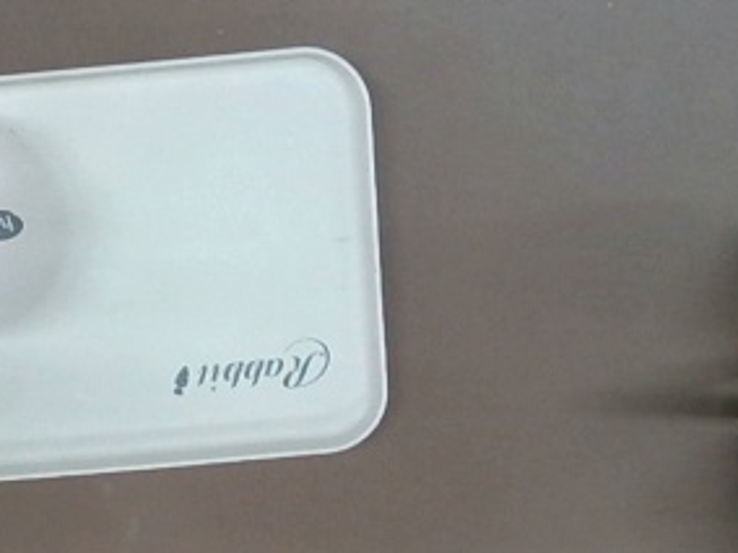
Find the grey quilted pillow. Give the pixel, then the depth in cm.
not in the image
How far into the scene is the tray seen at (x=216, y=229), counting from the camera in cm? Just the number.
52.9
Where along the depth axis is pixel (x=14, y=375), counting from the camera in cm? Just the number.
52.7
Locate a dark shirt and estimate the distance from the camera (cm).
no dark shirt visible
